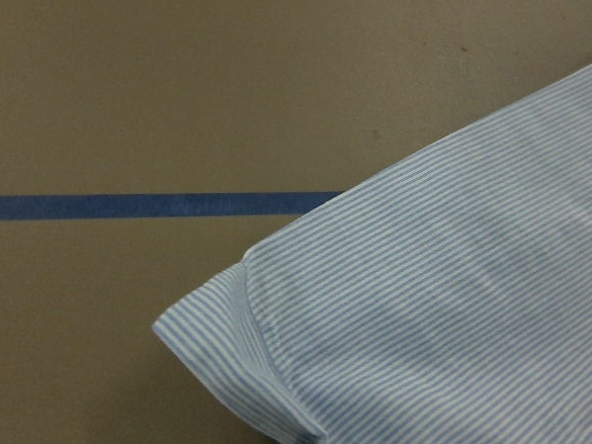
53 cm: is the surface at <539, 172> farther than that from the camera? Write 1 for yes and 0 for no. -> 0
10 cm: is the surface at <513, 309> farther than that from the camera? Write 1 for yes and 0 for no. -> 1
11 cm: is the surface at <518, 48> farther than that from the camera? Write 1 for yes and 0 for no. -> 1
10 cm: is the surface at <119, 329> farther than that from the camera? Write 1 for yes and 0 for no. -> 1
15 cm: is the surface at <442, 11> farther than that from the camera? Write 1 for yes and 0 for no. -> 1
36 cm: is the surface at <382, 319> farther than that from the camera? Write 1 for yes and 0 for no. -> 0
